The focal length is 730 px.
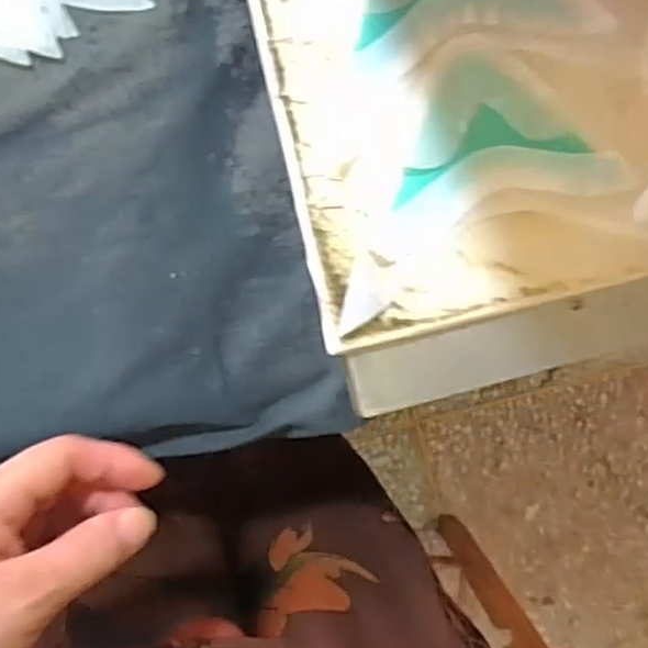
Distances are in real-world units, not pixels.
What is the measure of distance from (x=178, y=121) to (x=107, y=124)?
44 millimetres

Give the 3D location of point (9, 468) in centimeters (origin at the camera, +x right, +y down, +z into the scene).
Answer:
(-12.7, 5.8, 28.8)

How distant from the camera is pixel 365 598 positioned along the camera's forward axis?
0.51 metres

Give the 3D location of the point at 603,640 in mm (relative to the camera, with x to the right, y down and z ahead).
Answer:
(503, 574, 1380)

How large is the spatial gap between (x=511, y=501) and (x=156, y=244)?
1055 mm

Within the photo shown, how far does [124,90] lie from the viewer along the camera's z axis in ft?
1.48

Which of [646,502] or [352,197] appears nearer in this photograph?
[352,197]

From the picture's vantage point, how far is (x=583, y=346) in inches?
16.18

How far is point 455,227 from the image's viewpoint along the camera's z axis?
1.215ft

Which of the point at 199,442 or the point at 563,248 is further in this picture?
the point at 199,442

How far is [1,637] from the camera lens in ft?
0.84

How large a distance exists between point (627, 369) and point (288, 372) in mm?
1072

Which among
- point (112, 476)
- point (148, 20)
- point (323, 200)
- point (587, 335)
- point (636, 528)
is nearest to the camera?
point (112, 476)

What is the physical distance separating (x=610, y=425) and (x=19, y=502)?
126.3 cm

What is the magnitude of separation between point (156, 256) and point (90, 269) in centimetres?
4.1

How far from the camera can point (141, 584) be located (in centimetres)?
49.9

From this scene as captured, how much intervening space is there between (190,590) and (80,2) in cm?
38.8

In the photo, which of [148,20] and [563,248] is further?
[148,20]

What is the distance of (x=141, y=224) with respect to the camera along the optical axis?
45.3 cm

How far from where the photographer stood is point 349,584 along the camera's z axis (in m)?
0.52

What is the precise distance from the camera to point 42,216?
44.2 cm

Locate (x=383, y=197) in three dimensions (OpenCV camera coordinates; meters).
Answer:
(0.029, -0.063, 0.366)

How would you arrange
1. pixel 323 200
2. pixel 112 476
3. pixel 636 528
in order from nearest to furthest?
pixel 112 476, pixel 323 200, pixel 636 528
